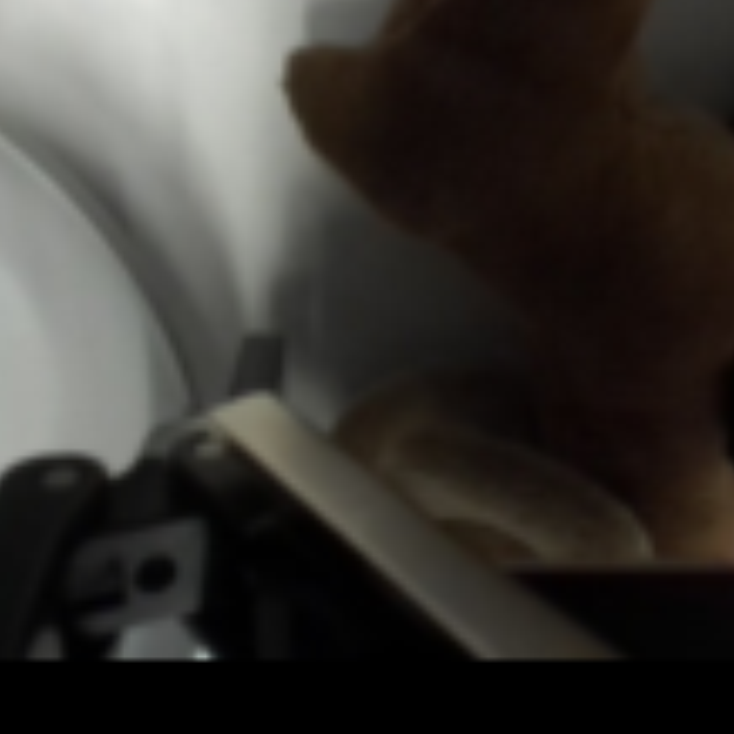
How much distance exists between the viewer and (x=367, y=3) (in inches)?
6.07

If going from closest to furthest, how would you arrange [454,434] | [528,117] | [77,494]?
[77,494], [528,117], [454,434]

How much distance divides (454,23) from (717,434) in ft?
0.266

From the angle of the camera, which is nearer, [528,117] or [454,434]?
[528,117]

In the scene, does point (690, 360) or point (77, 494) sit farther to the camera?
point (690, 360)

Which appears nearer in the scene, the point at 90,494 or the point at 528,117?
the point at 90,494

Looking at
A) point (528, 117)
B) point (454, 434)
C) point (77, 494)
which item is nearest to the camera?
point (77, 494)

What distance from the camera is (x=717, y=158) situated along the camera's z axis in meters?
0.131

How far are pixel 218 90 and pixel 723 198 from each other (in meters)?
0.098

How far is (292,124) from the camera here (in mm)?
163

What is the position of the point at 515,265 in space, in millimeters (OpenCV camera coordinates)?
(25, -17, 136)

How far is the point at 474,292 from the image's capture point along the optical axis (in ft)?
0.579

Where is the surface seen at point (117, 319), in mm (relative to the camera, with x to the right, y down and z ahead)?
(-52, -10, 168)

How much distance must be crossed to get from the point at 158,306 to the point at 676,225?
98 mm

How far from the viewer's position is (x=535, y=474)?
153 millimetres

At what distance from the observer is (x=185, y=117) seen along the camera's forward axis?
0.163 meters

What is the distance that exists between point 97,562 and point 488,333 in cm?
10.4

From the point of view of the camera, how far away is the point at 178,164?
6.54 inches

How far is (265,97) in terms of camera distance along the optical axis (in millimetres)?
161

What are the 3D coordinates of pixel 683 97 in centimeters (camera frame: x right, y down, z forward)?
(6.4, -5.5, 16.1)

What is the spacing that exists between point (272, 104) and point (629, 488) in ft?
0.328

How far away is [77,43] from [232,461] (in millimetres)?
102

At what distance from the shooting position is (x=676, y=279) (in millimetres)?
133
